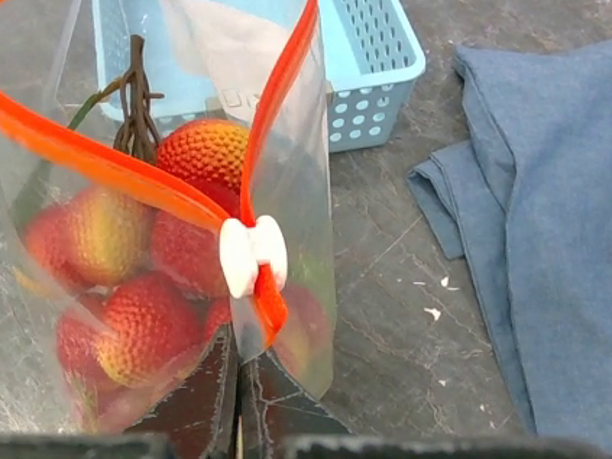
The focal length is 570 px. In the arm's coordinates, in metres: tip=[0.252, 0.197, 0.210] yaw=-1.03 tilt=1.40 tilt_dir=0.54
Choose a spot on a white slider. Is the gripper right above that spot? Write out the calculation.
White slider: pixel (245, 249)
Going straight down, the gripper lands at: (240, 330)
Gap right in the image ≈ 0.002 m
Gap up in the image ≈ -0.003 m
Image right, in the arm's axes = (cos(yaw), sin(yaw)) = (cos(-1.03), sin(-1.03)) = (0.515, -0.857)
Image up, in the arm's axes = (-sin(yaw), cos(yaw)) = (0.857, 0.515)
Move = gap right · image right + gap up · image up = 0.002 · (0.515, -0.857) + (-0.003) · (0.857, 0.515) = (-0.002, -0.003) m
Goal = tip + move = (0.252, 0.197) + (-0.002, -0.003) = (0.250, 0.194) m
Distance to move = √((-0.002)² + (-0.003)²) = 0.004 m
Lined up (within 0.02 m)? 0.004 < 0.02, so yes
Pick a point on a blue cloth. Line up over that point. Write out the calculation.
Blue cloth: pixel (573, 196)
Going straight down, the gripper lands at: (240, 330)
Gap right in the image ≈ 0.214 m
Gap up in the image ≈ 0.160 m
Image right, in the arm's axes = (cos(yaw), sin(yaw)) = (cos(-1.03), sin(-1.03)) = (0.515, -0.857)
Image up, in the arm's axes = (-sin(yaw), cos(yaw)) = (0.857, 0.515)
Move = gap right · image right + gap up · image up = 0.214 · (0.515, -0.857) + 0.160 · (0.857, 0.515) = (0.247, -0.101) m
Goal = tip + move = (0.252, 0.197) + (0.247, -0.101) = (0.499, 0.096) m
Distance to move = √(0.247² + (-0.101)²) = 0.267 m
Already lined up (within 0.02 m)? 0.267 ≥ 0.02, so no
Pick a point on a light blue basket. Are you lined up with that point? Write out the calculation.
Light blue basket: pixel (374, 55)
Going straight down, the gripper lands at: (240, 330)
Gap right in the image ≈ 0.097 m
Gap up in the image ≈ 0.289 m
Image right, in the arm's axes = (cos(yaw), sin(yaw)) = (cos(-1.03), sin(-1.03)) = (0.515, -0.857)
Image up, in the arm's axes = (-sin(yaw), cos(yaw)) = (0.857, 0.515)
Move = gap right · image right + gap up · image up = 0.097 · (0.515, -0.857) + 0.289 · (0.857, 0.515) = (0.298, 0.066) m
Goal = tip + move = (0.252, 0.197) + (0.298, 0.066) = (0.550, 0.263) m
Distance to move = √(0.298² + 0.066²) = 0.305 m
Lined up (within 0.02 m)? 0.305 ≥ 0.02, so no
